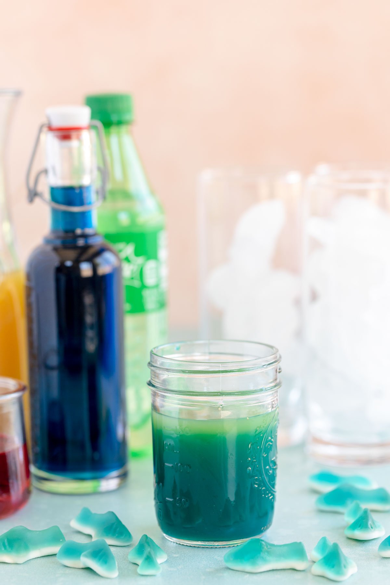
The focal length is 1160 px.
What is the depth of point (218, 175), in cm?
76.4
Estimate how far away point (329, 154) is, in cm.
95.1
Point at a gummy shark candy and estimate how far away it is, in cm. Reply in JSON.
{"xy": [266, 556], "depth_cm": 58.9}
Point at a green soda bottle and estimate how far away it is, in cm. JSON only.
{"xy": [135, 251], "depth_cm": 72.8}
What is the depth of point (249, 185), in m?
0.759
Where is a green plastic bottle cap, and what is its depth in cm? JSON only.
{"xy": [111, 108], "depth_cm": 72.7}
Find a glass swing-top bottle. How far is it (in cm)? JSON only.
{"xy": [76, 322], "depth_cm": 67.4}
